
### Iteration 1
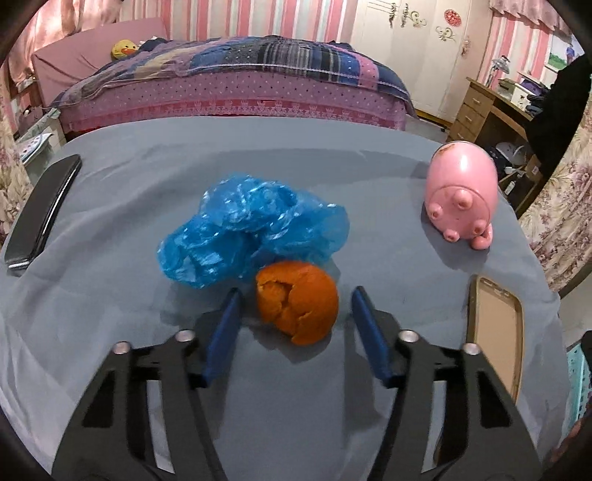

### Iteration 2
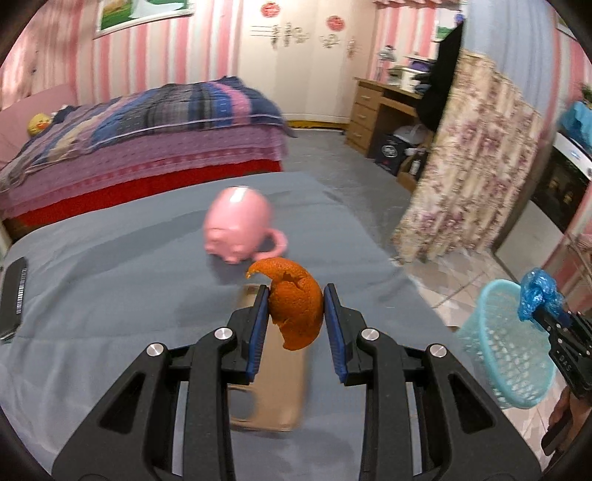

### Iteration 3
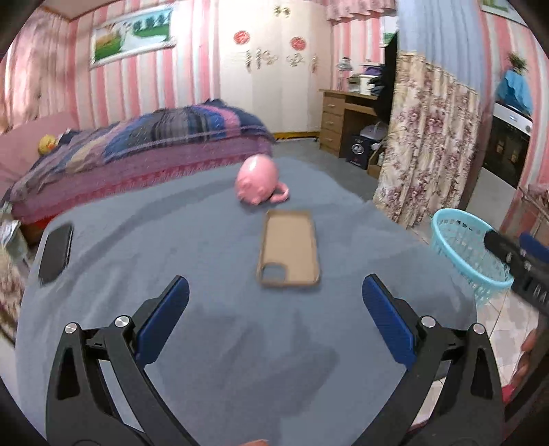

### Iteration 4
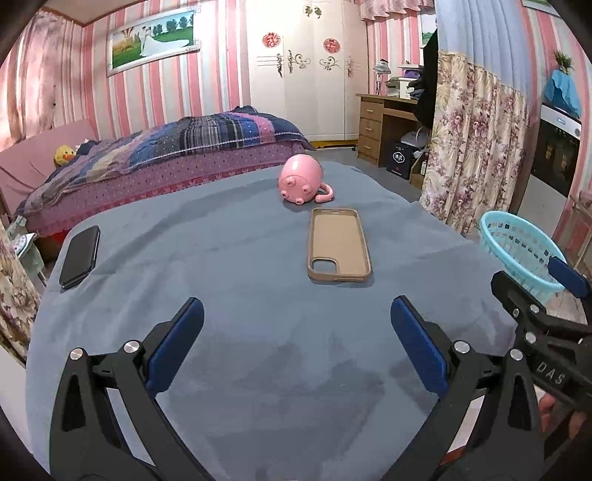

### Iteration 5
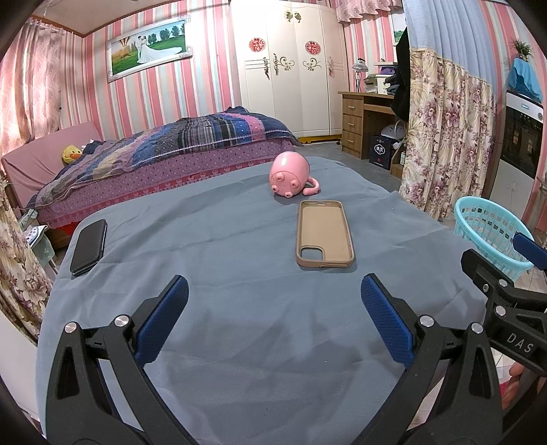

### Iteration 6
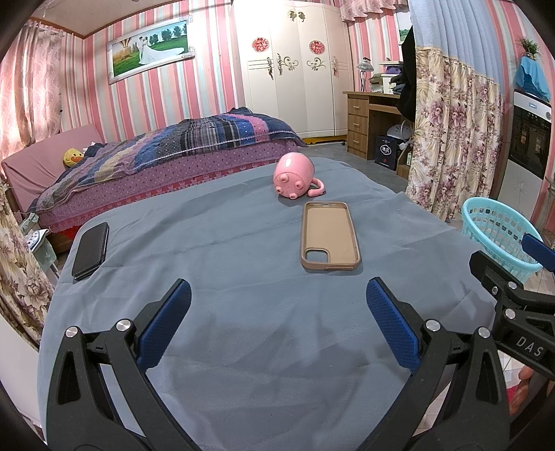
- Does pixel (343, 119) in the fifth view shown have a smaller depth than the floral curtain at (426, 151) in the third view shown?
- No
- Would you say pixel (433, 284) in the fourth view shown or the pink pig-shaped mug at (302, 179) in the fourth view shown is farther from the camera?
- The pink pig-shaped mug at (302, 179) in the fourth view shown
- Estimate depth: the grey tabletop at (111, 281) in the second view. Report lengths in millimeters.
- About 221 millimetres
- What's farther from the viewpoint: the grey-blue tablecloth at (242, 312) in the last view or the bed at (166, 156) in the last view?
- The bed
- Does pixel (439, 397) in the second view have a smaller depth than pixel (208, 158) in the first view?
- Yes
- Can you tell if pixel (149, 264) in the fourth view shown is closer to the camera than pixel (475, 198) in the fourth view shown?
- Yes
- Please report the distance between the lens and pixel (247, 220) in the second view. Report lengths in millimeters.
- About 256 millimetres
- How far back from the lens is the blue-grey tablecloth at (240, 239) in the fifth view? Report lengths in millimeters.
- About 313 millimetres
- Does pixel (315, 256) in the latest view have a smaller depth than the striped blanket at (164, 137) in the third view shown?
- Yes
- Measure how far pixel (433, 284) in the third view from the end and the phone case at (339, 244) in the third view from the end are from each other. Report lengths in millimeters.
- About 136 millimetres
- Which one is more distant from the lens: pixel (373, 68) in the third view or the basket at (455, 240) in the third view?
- Pixel (373, 68) in the third view
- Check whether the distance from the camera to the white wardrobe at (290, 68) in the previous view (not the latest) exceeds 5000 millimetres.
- No
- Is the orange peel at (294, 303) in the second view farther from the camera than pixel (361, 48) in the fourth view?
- No
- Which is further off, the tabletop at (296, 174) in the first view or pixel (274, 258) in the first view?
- The tabletop at (296, 174) in the first view
